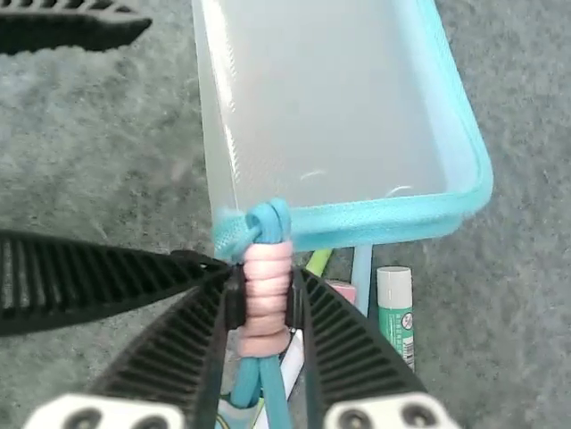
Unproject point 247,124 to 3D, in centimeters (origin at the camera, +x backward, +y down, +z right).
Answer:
(-21.8, -4.9, -2.5)

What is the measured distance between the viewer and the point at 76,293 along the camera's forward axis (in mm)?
107

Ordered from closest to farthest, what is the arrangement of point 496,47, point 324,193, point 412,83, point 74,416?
point 74,416 < point 324,193 < point 412,83 < point 496,47

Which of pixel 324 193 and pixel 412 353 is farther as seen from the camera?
pixel 412 353

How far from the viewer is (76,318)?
10.6cm

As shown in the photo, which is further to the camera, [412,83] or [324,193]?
[412,83]

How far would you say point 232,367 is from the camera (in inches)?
9.26

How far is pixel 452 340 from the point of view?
256 mm

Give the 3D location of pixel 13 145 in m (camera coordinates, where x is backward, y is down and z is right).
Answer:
(-0.219, -0.038, -0.152)

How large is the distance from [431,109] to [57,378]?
262mm

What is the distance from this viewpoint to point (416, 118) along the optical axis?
0.235m

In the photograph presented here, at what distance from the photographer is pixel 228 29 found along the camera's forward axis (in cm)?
22.6

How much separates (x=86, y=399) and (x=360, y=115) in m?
0.195

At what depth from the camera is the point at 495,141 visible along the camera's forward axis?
258 mm

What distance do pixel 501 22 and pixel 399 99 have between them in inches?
3.78

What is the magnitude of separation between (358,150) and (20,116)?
0.607ft

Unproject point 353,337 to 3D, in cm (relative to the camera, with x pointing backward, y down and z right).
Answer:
(-10.0, 3.0, 1.5)

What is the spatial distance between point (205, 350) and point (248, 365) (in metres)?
0.045

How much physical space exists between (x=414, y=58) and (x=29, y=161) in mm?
225

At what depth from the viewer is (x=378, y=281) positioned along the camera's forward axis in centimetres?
24.1

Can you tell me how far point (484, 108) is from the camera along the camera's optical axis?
0.257 meters

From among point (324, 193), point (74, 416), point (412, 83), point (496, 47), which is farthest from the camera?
point (496, 47)

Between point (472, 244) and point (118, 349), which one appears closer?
point (118, 349)
